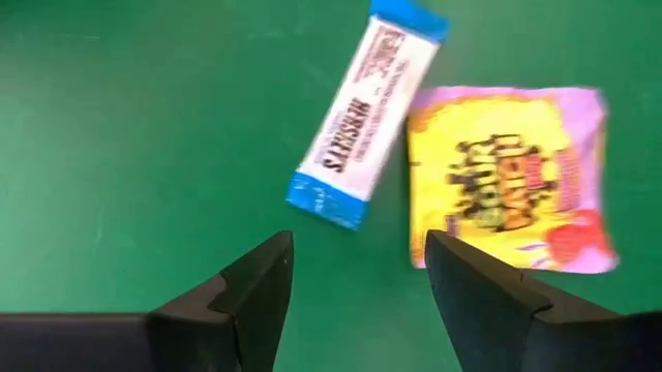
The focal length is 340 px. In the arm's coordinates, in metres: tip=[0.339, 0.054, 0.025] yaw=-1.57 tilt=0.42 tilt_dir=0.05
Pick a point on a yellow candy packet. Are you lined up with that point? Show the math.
Yellow candy packet: at (507, 180)
Spot straight below the gripper: (358, 239)
Error right in the image ≈ 0.060 m
Error up in the image ≈ 0.024 m
Image right, in the arm's axes = (cos(yaw), sin(yaw)) = (cos(-1.57), sin(-1.57)) = (0.001, -1.000)
Image up, in the arm's axes = (-sin(yaw), cos(yaw)) = (1.000, 0.001)
Move = error right × image right + error up × image up = 0.060 × (0.001, -1.000) + 0.024 × (1.000, 0.001) = (0.024, -0.060) m
New position = tip + move = (0.339, 0.054) + (0.024, -0.060) = (0.363, -0.006) m
Length of the move = √(0.024² + (-0.060)²) = 0.065 m
Lined up (within 0.02 m)? 0.065 ≥ 0.02, so no
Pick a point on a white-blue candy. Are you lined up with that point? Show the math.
White-blue candy: at (367, 109)
Spot straight below the gripper: (358, 239)
Error right in the image ≈ 0.003 m
Error up in the image ≈ 0.054 m
Image right, in the arm's axes = (cos(yaw), sin(yaw)) = (cos(-1.57), sin(-1.57)) = (0.001, -1.000)
Image up, in the arm's axes = (-sin(yaw), cos(yaw)) = (1.000, 0.001)
Move = error right × image right + error up × image up = 0.003 × (0.001, -1.000) + 0.054 × (1.000, 0.001) = (0.054, -0.003) m
New position = tip + move = (0.339, 0.054) + (0.054, -0.003) = (0.393, 0.051) m
Length of the move = √(0.054² + (-0.003)²) = 0.054 m
Lined up (within 0.02 m)? 0.054 ≥ 0.02, so no
